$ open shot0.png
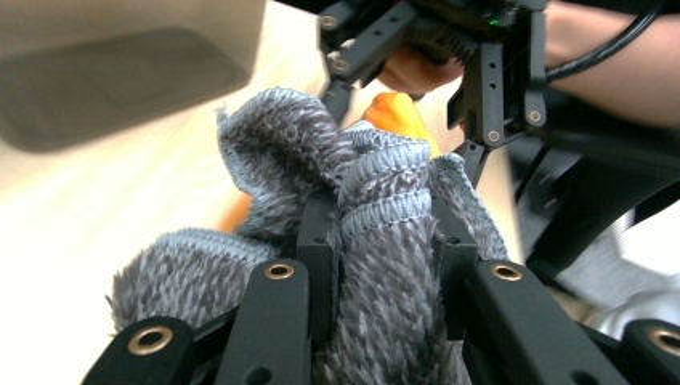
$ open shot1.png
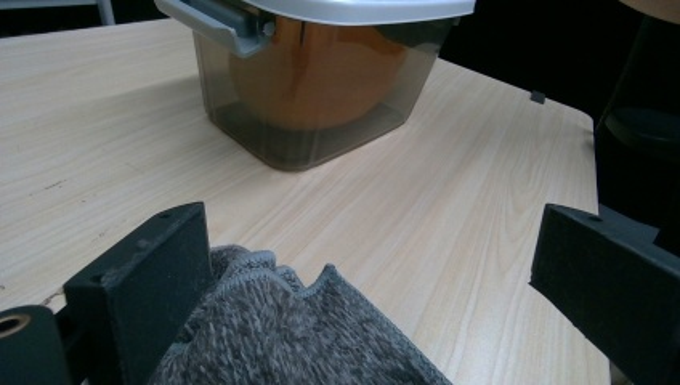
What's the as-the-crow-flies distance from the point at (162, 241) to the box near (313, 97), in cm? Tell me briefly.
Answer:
Somewhere around 19.0 cm.
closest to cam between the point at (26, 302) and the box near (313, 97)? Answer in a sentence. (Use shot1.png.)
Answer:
The point at (26, 302) is closer.
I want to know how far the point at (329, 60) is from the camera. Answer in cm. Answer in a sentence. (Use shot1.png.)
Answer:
It's about 23.0 cm away.
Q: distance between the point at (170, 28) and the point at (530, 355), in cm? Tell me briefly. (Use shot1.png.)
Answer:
Close to 55.1 cm.
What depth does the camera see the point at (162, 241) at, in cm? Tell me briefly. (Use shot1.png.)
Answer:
7.0 cm or so.
